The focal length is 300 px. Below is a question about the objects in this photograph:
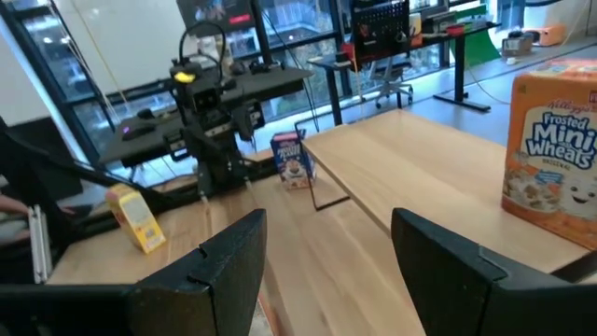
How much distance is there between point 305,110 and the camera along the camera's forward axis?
141.09 inches

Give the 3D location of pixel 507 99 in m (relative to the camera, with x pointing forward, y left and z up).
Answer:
(2.983, -2.025, 0.684)

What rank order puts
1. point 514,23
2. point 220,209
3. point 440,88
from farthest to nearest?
point 514,23, point 440,88, point 220,209

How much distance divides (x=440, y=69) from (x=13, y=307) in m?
4.572

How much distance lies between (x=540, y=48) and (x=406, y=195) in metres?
4.900

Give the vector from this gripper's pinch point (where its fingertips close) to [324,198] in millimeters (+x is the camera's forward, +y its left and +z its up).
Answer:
(514, -31, -43)

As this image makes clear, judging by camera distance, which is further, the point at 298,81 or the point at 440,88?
the point at 440,88

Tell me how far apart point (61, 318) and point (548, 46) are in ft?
17.210

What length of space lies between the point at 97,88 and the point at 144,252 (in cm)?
302.7

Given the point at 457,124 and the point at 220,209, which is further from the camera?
the point at 457,124

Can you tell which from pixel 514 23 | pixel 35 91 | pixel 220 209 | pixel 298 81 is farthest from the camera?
pixel 514 23

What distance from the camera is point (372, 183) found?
36.0 centimetres

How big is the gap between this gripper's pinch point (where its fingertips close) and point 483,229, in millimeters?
209

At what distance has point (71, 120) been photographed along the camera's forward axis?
3.086m

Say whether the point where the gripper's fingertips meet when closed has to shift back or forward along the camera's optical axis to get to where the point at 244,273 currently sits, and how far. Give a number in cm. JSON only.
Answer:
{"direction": "back", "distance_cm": 3.0}

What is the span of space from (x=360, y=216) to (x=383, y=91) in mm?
3346

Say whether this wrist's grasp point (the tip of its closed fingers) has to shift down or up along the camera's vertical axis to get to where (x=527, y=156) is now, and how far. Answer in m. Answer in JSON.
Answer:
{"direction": "up", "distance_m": 0.028}

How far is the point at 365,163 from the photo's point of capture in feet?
1.333

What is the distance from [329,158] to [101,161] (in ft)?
2.858

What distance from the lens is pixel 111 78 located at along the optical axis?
9.460 feet

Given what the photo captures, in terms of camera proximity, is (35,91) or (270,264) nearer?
(270,264)

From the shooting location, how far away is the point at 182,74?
1.777 feet

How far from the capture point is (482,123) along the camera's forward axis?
2695mm

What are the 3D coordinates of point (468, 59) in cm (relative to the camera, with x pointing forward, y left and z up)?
(372.4, -204.0, 135.1)

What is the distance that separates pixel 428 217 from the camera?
28.7cm

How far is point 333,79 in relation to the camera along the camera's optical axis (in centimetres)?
265.4

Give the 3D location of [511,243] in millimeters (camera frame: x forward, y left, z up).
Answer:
(238, -164, -59)
